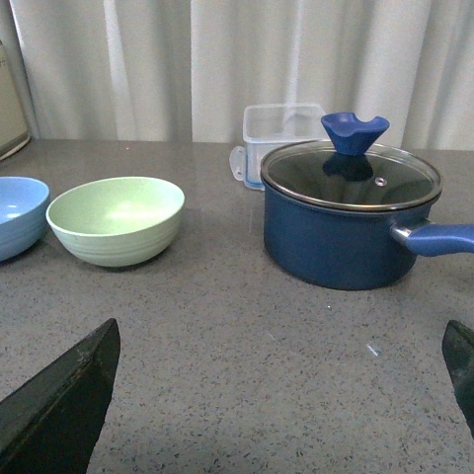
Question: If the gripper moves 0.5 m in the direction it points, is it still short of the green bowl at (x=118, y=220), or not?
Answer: no

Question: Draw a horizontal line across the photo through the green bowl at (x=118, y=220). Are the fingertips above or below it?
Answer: below

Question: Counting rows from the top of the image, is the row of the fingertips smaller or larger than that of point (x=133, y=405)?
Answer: smaller

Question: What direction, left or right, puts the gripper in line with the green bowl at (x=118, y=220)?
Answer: left

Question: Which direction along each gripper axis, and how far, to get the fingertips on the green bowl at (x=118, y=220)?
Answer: left: 0.147 m; down: 0.130 m; forward: 0.317 m

